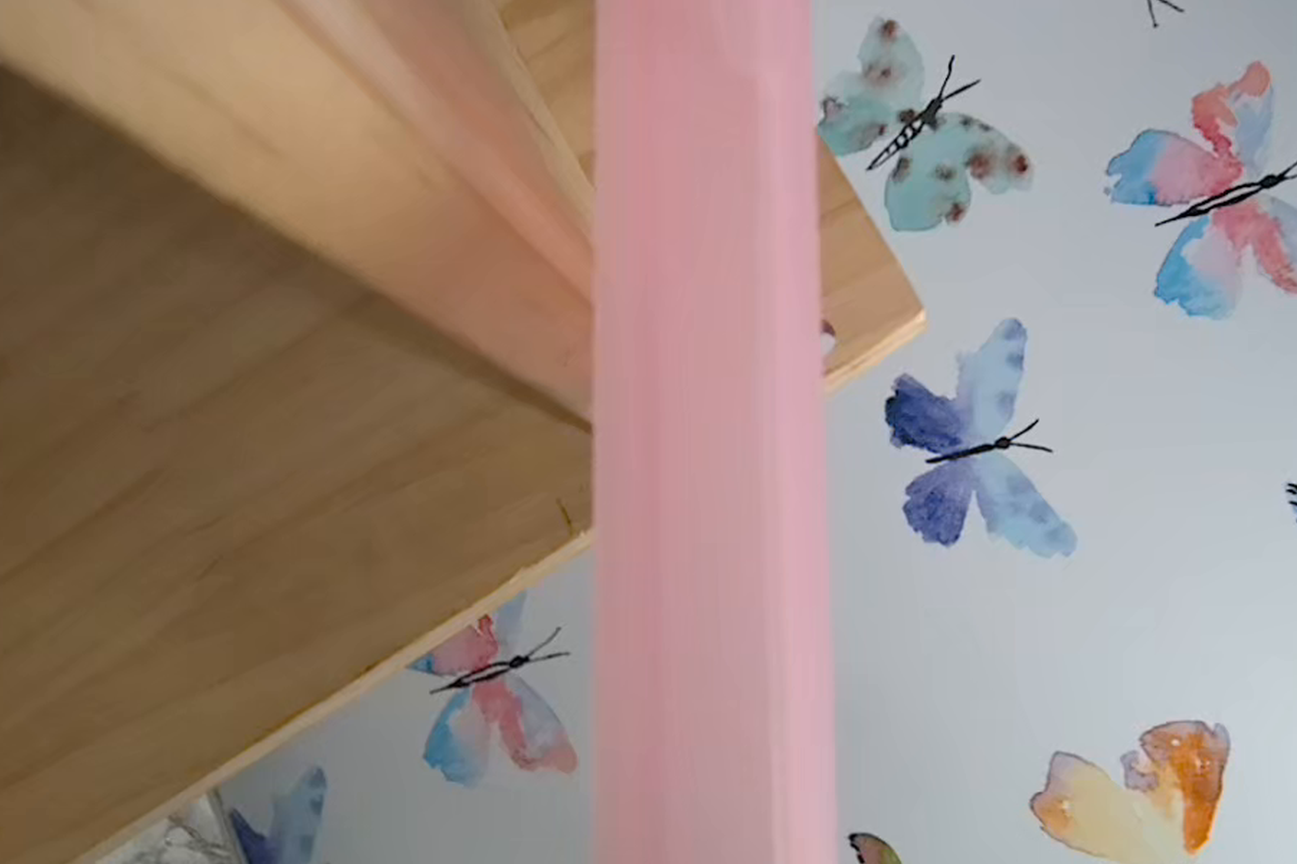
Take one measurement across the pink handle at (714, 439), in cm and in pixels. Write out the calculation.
Real size ≈ 1.9 cm
Edge pixels: (595, 439), (821, 440)
Apparent size = sqrt((821 - 595)^2 + (440 - 439)^2) = 226 px
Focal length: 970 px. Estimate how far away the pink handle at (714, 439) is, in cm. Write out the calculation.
Distance = focal length * real size / apparent size = 970 * 1.9 / 226 = 8.2 cm
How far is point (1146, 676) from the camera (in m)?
0.581
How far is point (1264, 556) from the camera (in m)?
0.576
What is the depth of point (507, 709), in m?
0.643
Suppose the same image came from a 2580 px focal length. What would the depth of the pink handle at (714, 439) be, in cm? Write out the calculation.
Distance = focal length * real size / apparent size = 2580 * 1.9 / 226 = 21.7 cm
